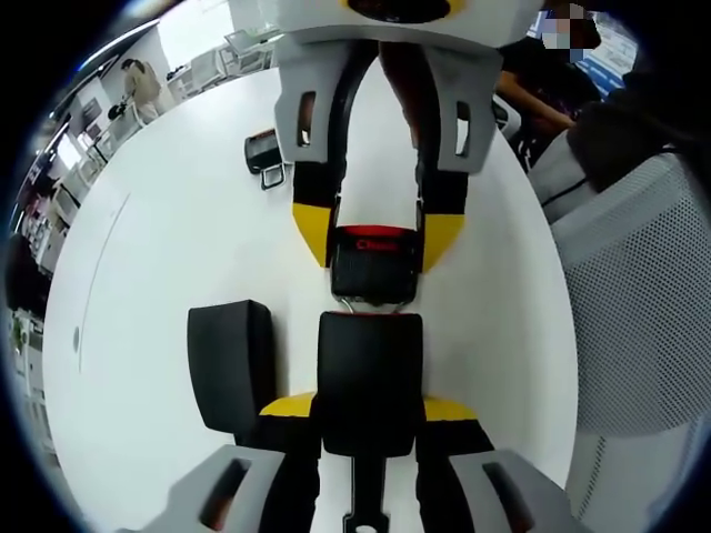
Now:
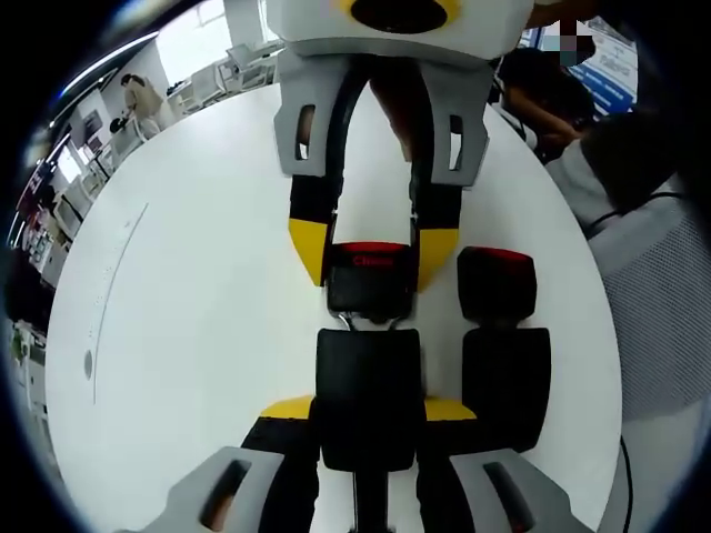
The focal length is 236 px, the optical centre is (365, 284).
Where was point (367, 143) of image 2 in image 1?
hidden
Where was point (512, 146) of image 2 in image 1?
hidden
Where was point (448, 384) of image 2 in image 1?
hidden
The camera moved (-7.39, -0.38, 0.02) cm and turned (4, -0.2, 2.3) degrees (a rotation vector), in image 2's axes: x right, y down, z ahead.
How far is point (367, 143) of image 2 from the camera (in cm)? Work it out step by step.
Same point in image 1: hidden, so can't triangulate
Depth ≈ 23.1 cm
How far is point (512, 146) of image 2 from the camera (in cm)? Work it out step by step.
Same point in image 1: hidden, so can't triangulate
Depth ≈ 24.6 cm
